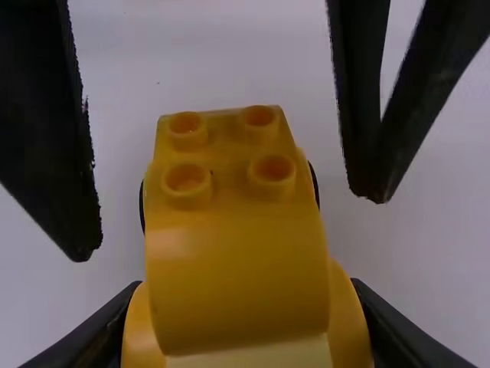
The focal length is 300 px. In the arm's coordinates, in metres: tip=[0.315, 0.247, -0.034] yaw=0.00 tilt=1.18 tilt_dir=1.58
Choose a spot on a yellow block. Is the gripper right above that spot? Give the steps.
Yellow block: pixel (236, 268)
Where the gripper would land: (248, 297)
Offset right in the picture ≈ 0.000 m
Offset up in the picture ≈ -0.013 m, ignoring height (the point only appears above the landing spot because of the viewpoint)
Picture right, in the arm's axes = (cos(yaw), sin(yaw)) = (cos(0.00), sin(0.00)) = (1.000, 0.000)
Picture up, in the arm's axes = (-sin(yaw), cos(yaw)) = (0.000, 1.000)
Move = offset right × picture right + offset up × picture up = 0.000 × (1.000, 0.000) + (-0.013) × (0.000, 1.000) = (0.000, -0.013) m
Target = tip + move = (0.315, 0.247) + (0.000, -0.013) = (0.315, 0.234) m
Distance to move = √(0.000² + (-0.013)²) = 0.013 m
Lined up (within 0.02 m)? 0.013 < 0.02, so yes
